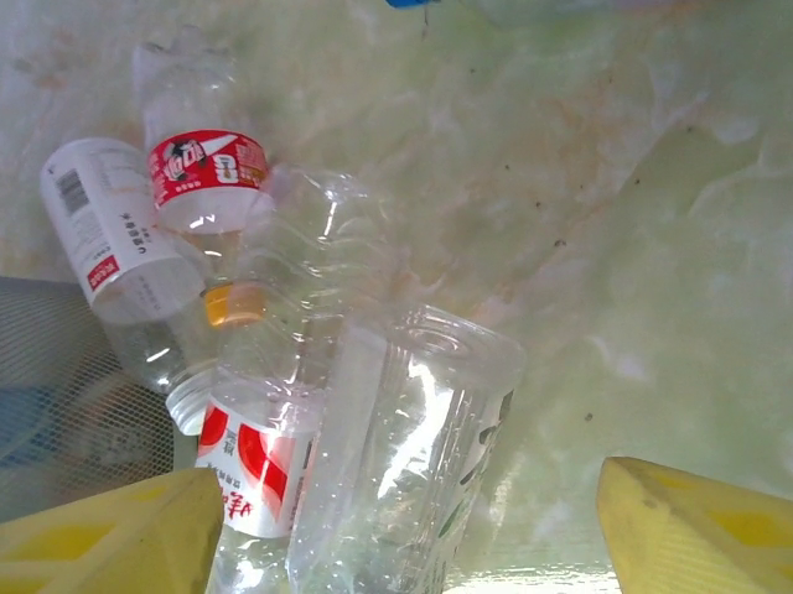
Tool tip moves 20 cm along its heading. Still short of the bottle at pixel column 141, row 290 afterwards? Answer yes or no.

no

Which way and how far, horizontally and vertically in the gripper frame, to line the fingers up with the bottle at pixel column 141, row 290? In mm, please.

The sideways and vertical offset from the gripper's axis to the bottle at pixel column 141, row 290 is 143 mm left and 34 mm down.

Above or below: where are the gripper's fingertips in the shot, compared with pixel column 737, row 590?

The gripper's fingertips appear above pixel column 737, row 590 in the shot.

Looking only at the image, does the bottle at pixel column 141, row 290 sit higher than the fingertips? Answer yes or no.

Yes.

